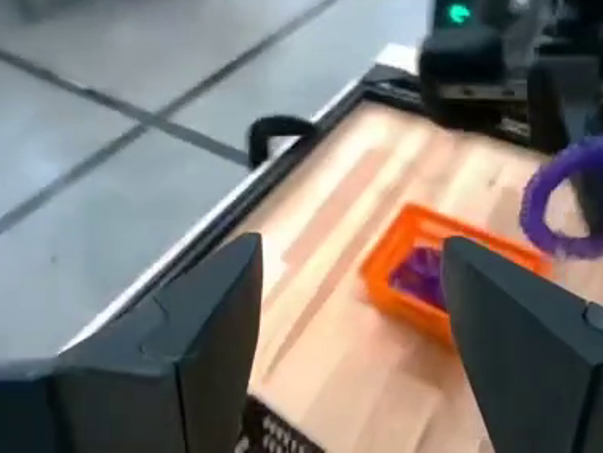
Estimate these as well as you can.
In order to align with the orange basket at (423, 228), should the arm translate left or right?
From what I can see, right.
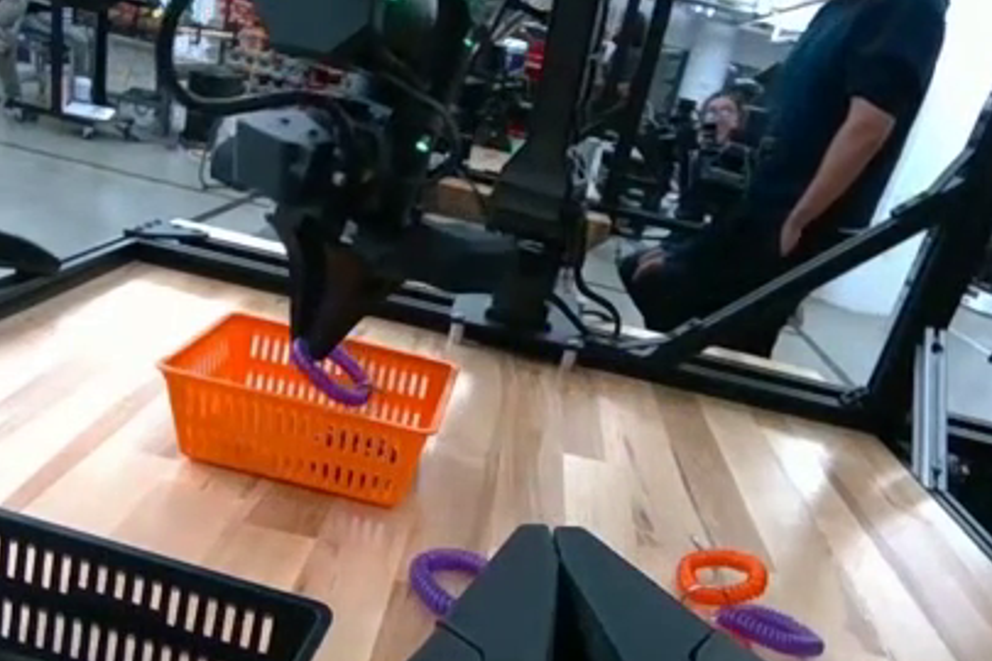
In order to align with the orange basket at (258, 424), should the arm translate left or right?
From what I can see, left.
